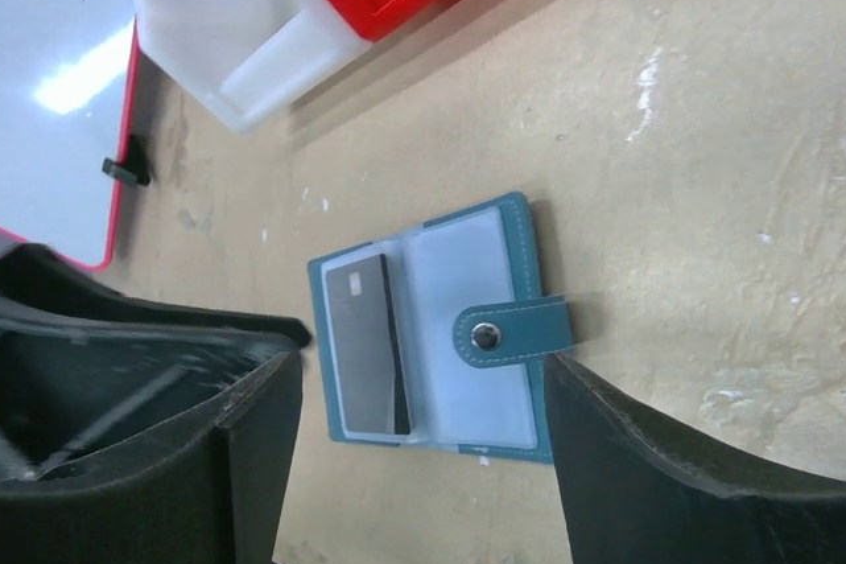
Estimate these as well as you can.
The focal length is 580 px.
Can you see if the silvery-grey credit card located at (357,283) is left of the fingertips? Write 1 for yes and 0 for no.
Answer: 1
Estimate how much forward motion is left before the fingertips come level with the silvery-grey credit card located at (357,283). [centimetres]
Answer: About 10.6 centimetres.
